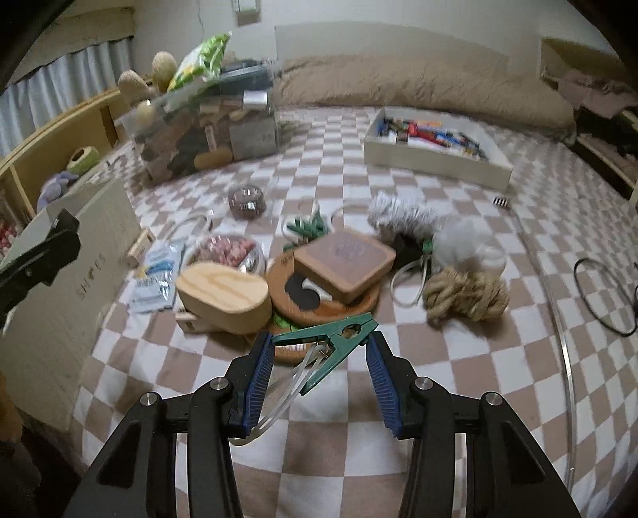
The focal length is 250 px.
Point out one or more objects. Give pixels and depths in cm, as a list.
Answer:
- square wooden block [345,263]: 20.1 cm
- green clothespin [331,343]: 11.7 cm

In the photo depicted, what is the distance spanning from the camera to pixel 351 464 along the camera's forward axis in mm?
120

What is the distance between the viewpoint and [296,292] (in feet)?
0.63

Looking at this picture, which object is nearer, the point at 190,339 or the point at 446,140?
the point at 190,339

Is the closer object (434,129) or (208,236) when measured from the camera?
(208,236)

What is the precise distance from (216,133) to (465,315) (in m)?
0.52

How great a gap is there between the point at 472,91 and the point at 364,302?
36.36 inches

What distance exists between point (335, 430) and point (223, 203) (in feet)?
1.07

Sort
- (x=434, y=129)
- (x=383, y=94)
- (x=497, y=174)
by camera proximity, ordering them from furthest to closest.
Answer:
1. (x=383, y=94)
2. (x=434, y=129)
3. (x=497, y=174)

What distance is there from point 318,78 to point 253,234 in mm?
810

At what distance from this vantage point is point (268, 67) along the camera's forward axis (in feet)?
1.05

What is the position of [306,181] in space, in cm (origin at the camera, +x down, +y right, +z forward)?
(-14.2, -2.3, 36.1)

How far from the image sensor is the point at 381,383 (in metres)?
0.09

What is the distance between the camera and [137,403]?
57 millimetres

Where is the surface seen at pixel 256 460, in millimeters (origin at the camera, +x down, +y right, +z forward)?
(122, -42, 123)

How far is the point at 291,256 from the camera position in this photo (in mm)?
226

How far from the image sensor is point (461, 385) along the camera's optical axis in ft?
0.48

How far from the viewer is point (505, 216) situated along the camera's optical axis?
28.1 centimetres
